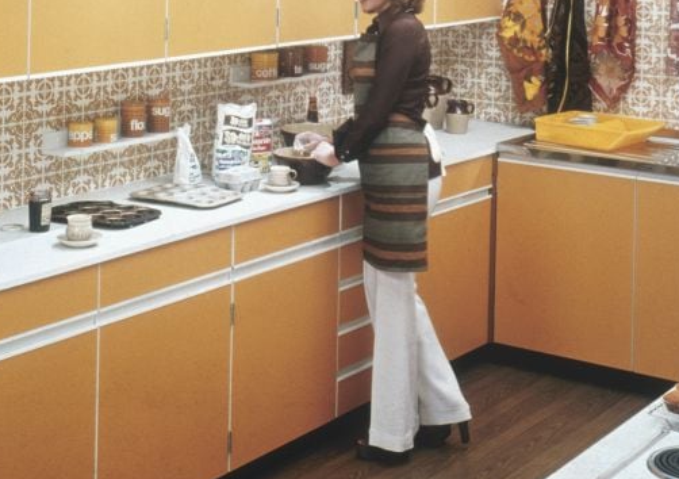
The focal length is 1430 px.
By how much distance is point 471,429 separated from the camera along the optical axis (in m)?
5.13

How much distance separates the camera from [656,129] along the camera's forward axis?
565 centimetres

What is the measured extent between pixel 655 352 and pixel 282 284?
1.69 meters

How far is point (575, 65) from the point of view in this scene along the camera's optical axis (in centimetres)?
586

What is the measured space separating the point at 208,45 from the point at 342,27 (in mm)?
753

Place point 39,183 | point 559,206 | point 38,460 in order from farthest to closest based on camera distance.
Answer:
point 559,206 > point 39,183 > point 38,460

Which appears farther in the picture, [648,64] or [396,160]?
[648,64]

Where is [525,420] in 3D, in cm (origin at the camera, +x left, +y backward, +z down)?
(-68, -525, 66)

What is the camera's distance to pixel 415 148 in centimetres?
455

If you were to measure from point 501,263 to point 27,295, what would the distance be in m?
2.60

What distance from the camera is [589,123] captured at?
225 inches

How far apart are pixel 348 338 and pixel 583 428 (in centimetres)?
97

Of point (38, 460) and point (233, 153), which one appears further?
point (233, 153)

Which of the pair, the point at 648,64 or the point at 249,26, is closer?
the point at 249,26

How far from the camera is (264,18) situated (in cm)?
467

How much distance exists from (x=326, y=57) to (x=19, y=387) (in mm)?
2187

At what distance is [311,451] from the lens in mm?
4877

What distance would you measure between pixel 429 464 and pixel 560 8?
2.09 m

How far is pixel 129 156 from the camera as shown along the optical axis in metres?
4.72

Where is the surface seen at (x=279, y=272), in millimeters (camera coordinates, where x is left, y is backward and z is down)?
(190, -4514, 104)

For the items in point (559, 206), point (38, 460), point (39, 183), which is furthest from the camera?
point (559, 206)

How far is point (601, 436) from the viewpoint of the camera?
16.6 feet

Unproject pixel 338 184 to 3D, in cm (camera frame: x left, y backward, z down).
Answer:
(0, -480, -18)
